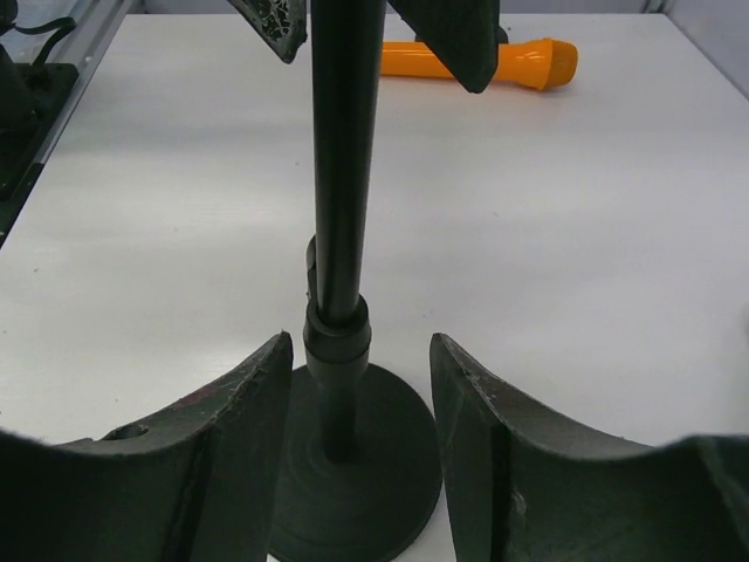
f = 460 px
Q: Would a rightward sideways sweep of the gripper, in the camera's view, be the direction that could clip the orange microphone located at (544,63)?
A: yes
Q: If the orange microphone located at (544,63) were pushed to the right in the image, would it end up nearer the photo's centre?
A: no
